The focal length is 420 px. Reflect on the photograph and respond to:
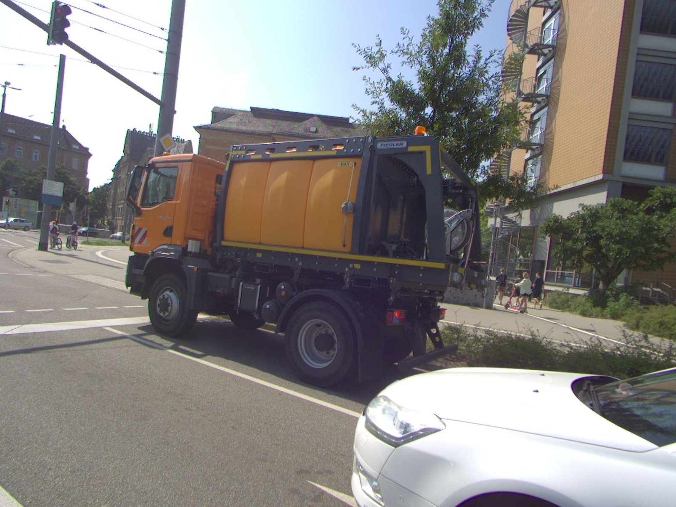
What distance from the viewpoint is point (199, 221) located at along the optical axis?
6998 millimetres

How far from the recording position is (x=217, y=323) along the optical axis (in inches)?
341

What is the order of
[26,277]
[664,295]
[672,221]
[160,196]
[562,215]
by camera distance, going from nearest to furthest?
[160,196], [26,277], [672,221], [664,295], [562,215]

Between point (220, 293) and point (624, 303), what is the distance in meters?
21.6

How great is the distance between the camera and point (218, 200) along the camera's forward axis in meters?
7.37

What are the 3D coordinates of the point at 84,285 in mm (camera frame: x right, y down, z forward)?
(-7477, 914, 11855)

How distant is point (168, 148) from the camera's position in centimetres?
1223

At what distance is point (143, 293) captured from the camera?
23.2 ft

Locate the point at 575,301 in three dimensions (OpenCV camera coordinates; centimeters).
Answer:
(1248, 245, 2271)

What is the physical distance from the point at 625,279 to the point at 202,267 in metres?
29.5

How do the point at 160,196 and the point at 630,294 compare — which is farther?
the point at 630,294

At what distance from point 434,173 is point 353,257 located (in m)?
1.31

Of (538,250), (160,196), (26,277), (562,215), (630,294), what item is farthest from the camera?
(538,250)

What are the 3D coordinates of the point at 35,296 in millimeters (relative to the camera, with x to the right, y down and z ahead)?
(-6682, 906, 8816)

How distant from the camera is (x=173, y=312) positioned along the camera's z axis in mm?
6694

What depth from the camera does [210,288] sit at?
6.34 m

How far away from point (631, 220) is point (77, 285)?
24.0m

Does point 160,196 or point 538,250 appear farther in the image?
point 538,250

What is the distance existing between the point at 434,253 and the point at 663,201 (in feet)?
69.2

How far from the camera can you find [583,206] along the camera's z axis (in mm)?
23549

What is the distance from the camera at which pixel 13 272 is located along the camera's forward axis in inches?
499

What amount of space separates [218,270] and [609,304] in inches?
905

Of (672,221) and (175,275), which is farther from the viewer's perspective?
(672,221)
